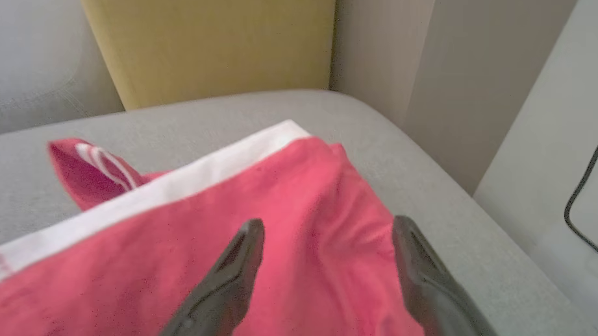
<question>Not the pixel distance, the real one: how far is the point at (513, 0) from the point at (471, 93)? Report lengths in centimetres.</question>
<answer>Around 10.7 cm, point to point.</answer>
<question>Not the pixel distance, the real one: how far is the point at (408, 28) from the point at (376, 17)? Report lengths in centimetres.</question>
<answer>Around 6.1 cm, point to point.</answer>
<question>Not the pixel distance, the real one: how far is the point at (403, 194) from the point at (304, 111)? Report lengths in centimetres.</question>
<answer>Around 17.4 cm, point to point.</answer>
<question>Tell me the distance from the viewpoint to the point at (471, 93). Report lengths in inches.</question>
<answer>Looks like 16.0 in.</answer>
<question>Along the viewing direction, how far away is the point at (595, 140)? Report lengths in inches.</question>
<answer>Close to 14.1 in.</answer>
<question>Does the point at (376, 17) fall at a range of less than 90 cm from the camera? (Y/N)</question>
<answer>Y.</answer>
